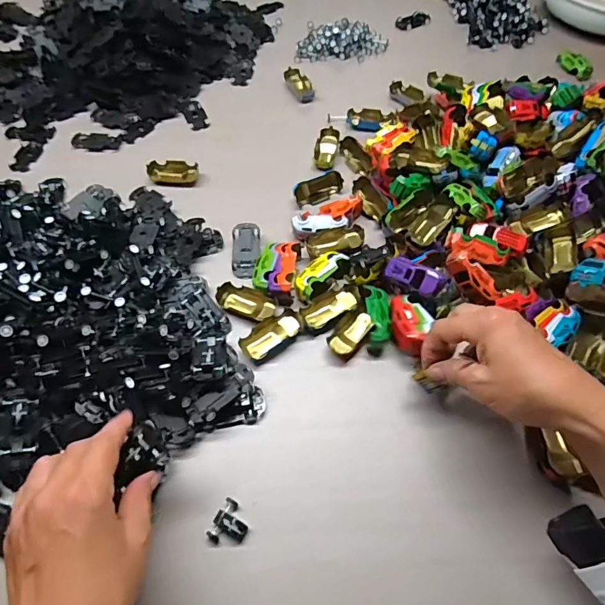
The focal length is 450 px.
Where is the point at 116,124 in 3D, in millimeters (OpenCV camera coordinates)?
(-260, -250, 629)

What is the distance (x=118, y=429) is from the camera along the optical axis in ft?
1.012

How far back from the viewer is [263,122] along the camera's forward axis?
0.643 metres

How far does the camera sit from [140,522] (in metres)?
0.284

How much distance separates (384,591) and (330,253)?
0.305m

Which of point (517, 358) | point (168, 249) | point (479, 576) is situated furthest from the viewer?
point (168, 249)

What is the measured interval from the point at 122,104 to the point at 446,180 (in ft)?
1.509

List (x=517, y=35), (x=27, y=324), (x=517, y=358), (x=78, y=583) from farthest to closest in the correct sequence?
(x=517, y=35) > (x=27, y=324) > (x=517, y=358) > (x=78, y=583)

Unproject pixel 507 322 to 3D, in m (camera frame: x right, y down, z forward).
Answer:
(0.145, 0.014, 0.319)

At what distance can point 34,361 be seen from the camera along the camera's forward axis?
0.371m

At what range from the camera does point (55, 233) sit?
45.1 centimetres

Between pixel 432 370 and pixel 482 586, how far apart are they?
0.166 metres

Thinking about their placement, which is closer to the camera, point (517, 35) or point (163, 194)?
point (163, 194)

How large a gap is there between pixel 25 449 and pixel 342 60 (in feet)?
2.233

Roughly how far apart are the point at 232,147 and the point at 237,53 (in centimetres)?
21.8

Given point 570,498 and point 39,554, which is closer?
point 39,554

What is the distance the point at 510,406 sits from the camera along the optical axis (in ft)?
1.007

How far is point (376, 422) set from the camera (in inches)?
16.24

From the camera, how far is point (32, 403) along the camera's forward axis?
0.371 meters

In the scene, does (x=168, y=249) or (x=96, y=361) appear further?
(x=168, y=249)

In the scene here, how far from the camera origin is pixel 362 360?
439 millimetres

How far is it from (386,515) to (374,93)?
0.567 m

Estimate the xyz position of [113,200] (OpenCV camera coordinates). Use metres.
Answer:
(-0.213, -0.115, 0.508)
